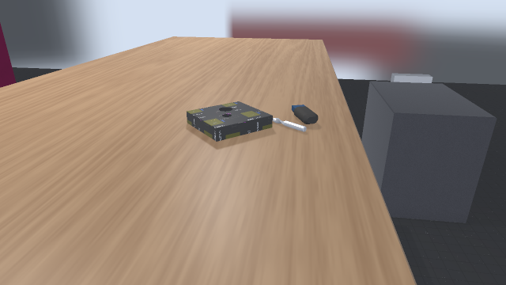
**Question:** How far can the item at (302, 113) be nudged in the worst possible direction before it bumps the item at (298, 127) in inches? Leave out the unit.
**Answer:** 0.7

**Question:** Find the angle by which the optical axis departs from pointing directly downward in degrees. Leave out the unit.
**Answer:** 67

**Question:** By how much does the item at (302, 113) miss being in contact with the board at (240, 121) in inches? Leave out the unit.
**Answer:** 1.7

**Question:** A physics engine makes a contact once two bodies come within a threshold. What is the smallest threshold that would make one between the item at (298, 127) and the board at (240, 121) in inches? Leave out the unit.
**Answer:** 0.4

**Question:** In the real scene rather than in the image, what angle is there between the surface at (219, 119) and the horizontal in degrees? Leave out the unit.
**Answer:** 2

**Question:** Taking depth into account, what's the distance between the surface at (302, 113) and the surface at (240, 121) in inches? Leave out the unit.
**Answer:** 3.8

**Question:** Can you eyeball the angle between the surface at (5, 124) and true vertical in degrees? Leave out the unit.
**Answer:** 90

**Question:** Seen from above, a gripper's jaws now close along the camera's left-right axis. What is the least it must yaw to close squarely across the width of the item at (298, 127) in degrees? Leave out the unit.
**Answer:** 45

